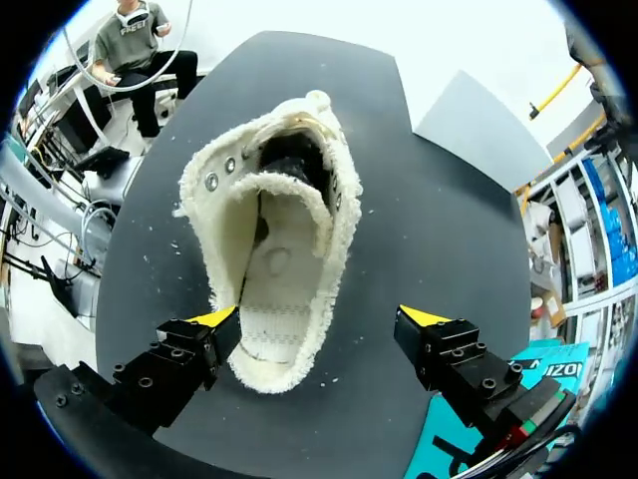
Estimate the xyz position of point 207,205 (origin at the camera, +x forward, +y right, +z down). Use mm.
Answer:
(102, -60, -17)

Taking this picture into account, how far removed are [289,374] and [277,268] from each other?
84mm

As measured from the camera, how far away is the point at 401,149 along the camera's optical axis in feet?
0.859

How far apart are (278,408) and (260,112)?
1.094 ft

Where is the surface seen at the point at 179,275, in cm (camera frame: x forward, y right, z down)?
(15.8, -12.6, 3.5)

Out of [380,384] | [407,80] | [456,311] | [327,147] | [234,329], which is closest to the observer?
[234,329]

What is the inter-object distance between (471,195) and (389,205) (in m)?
0.173

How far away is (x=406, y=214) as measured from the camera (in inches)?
8.88

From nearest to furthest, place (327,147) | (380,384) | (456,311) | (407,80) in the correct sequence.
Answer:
(327,147) < (380,384) < (456,311) < (407,80)

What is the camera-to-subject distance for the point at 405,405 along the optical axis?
0.507 feet

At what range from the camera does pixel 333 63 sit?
323 mm

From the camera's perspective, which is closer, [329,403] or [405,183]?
[329,403]

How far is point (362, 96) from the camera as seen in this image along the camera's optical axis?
0.291 metres

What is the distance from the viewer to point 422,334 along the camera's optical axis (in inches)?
3.02

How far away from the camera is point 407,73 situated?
0.326 metres

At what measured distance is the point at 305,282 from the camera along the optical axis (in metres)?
0.168

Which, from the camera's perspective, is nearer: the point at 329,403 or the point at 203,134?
the point at 329,403

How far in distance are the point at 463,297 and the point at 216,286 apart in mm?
260

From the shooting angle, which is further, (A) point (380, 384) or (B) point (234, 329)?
(A) point (380, 384)

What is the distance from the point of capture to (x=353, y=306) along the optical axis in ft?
0.595

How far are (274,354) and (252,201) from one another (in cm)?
12.2

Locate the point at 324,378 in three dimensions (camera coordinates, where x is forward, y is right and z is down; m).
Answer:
(0.155, 0.004, 0.124)

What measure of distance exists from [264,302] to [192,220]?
9.0 centimetres
